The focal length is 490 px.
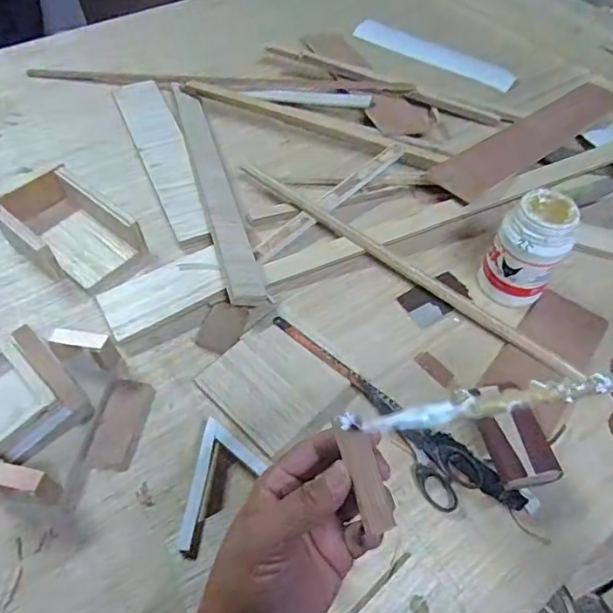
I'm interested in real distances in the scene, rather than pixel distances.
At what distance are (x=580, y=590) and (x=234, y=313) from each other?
1105mm

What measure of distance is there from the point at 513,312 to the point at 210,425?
15.08 inches

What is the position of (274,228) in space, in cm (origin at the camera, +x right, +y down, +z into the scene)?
(-4.3, -10.6, 66.7)

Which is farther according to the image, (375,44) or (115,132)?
(375,44)

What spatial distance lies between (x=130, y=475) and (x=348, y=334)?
0.275 m

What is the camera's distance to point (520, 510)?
0.470 metres

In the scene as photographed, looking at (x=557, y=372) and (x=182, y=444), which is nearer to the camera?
(x=182, y=444)

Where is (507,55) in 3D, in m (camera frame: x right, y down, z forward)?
(0.402, -0.502, 0.982)

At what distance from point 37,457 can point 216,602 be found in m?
0.292

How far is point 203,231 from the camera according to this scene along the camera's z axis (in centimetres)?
65.3

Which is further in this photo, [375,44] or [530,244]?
[375,44]

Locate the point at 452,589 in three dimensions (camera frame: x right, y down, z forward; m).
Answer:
(0.127, 0.246, 0.428)

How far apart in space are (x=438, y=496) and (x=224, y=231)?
386mm

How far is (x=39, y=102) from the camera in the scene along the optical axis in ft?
2.684

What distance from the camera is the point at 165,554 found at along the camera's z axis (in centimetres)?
43.3

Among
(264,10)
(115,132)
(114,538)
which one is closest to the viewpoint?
(114,538)

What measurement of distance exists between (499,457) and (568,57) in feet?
2.704

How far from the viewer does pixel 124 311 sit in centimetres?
57.0

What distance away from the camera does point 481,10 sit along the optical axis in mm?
1009

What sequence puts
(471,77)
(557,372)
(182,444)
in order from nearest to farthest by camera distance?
(182,444) → (557,372) → (471,77)

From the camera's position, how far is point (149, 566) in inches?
16.89

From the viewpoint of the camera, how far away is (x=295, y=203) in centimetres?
67.4

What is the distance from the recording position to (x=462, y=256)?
65.7 cm
